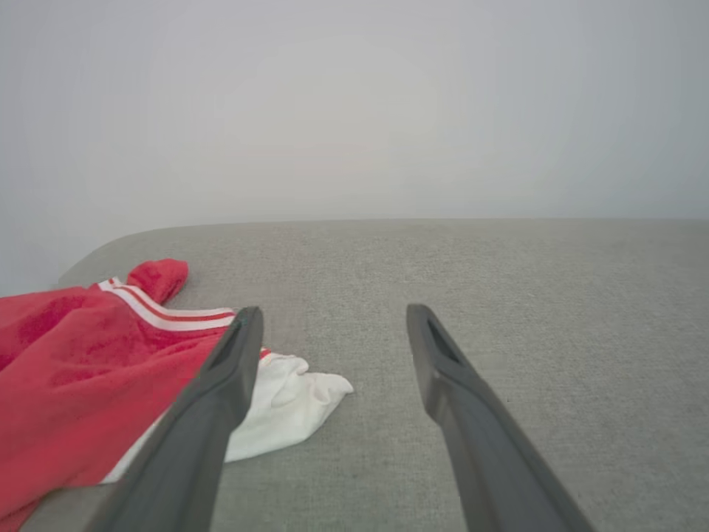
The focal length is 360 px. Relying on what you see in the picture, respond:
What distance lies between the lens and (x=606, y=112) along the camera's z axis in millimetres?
509

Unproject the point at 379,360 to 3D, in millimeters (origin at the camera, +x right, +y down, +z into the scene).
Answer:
(16, 60, 231)

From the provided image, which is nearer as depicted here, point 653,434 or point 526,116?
point 653,434

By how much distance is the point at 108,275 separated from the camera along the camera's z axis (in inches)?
13.01

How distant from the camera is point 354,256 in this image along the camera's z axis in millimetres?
336

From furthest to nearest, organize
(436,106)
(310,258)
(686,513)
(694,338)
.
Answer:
(436,106), (310,258), (694,338), (686,513)

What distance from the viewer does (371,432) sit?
19.5cm

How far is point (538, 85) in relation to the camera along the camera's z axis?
481 mm

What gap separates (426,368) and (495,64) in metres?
0.50

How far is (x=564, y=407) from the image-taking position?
202 mm

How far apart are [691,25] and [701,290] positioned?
413mm

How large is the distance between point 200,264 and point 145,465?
0.30 meters

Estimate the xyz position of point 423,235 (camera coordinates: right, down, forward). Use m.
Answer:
(0.068, -0.031, 0.363)

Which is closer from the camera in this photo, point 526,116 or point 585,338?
point 585,338

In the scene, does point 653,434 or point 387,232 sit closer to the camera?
point 653,434

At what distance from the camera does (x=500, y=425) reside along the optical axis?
0.07 m

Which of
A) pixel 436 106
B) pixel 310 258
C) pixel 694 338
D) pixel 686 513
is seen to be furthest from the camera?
pixel 436 106

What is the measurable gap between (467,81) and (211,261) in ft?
1.30

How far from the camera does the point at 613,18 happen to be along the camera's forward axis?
0.44 m

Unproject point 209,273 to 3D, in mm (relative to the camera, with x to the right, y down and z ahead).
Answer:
(-131, 6, 323)

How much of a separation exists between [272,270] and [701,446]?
0.30 m

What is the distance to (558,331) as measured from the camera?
0.24 metres
